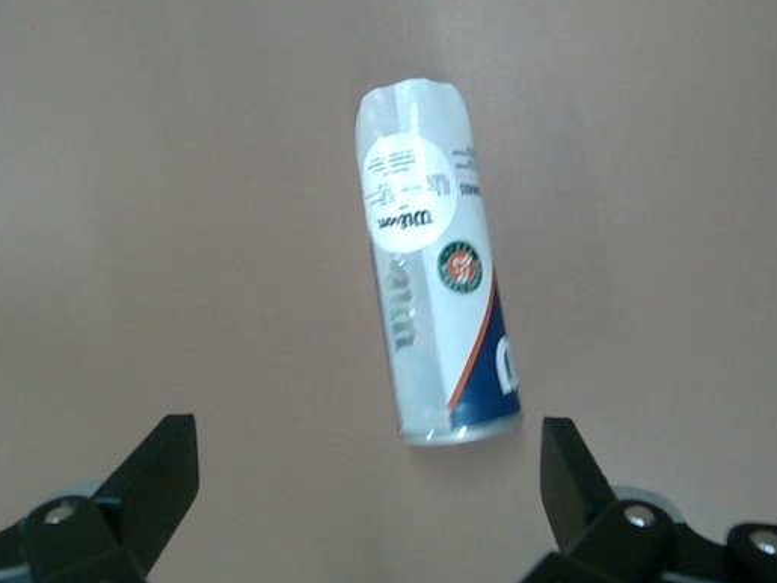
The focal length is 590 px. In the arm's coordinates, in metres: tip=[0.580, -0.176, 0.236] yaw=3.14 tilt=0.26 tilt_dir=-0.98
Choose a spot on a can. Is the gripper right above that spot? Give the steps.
Can: at (450, 348)
Spot straight below the gripper: (432, 377)
Gap right in the image ≈ 0.010 m
Gap up in the image ≈ 0.017 m
Image right, in the arm's axes = (cos(yaw), sin(yaw)) = (cos(3.14), sin(3.14)) = (-1.000, 0.002)
Image up, in the arm's axes = (-sin(yaw), cos(yaw)) = (-0.002, -1.000)
Move = gap right × image right + gap up × image up = 0.010 × (-1.000, 0.002) + 0.017 × (-0.002, -1.000) = (-0.010, -0.017) m
New position = tip + move = (0.580, -0.176) + (-0.010, -0.017) = (0.570, -0.193) m
Length of the move = √((-0.010)² + (-0.017)²) = 0.01972 m
Lined up (within 0.02 m)? 0.01972 < 0.02, so yes
